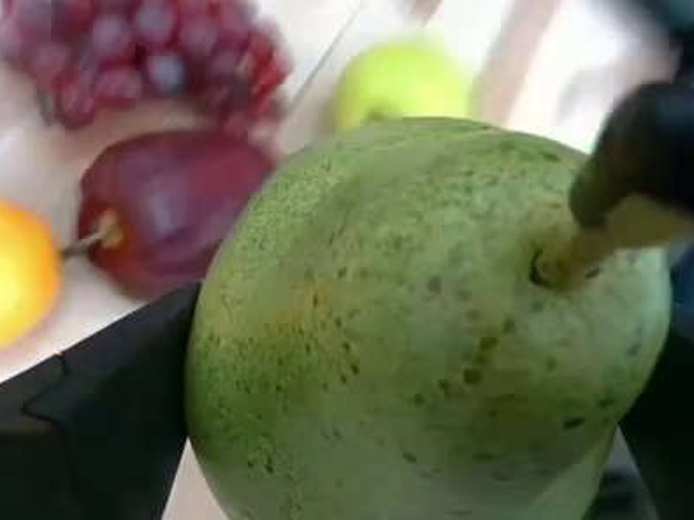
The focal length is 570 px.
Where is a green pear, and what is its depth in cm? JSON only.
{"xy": [420, 325], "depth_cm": 6.6}
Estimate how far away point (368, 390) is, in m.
0.068
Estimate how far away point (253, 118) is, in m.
0.272
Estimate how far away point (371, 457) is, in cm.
7.0
